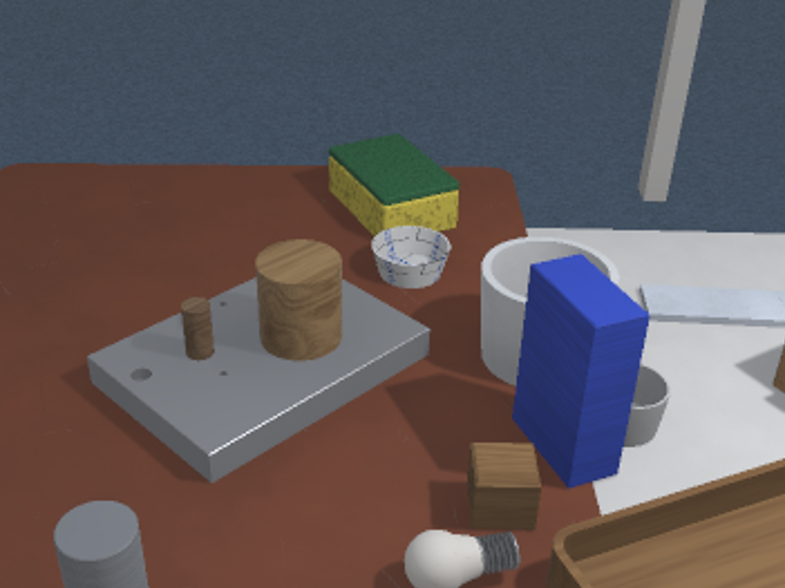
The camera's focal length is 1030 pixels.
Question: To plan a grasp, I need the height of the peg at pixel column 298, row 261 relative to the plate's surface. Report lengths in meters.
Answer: 0.049 m

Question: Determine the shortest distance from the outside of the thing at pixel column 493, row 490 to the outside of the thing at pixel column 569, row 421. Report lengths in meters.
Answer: 0.018 m

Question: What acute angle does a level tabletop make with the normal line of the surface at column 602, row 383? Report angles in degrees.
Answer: 0 degrees

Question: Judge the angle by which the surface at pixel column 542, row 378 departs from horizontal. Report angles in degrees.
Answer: 90 degrees

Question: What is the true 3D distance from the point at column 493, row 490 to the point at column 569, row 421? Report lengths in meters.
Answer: 0.054 m

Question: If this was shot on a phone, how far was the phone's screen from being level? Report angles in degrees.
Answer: 57 degrees

